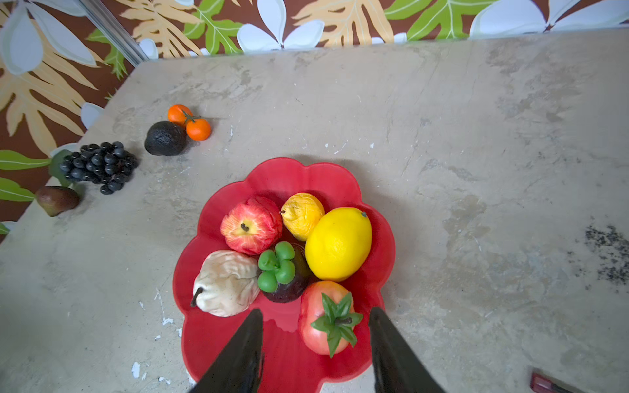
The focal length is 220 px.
What is the distance that the fingertips are from the strawberry, in cm?
11.0
From fingertips to the apple, what's the distance, in cm?
17.2
how far in front of the tool tip is the green cap, along the approach
Answer in cm.
10.6
What's the approach distance from the fingertips to the avocado, in cm?
33.2
Does the end effector need a leftward or rightward shift to align with the green cap?
left
gripper axis vs the small lemon near (301,216): inside 2 cm? Answer yes or no.
No.
How far should the end effector advance along its axis to be level with the big lemon near (336,243), in cm?
11.3
Left or right of the gripper: the bowl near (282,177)?
left
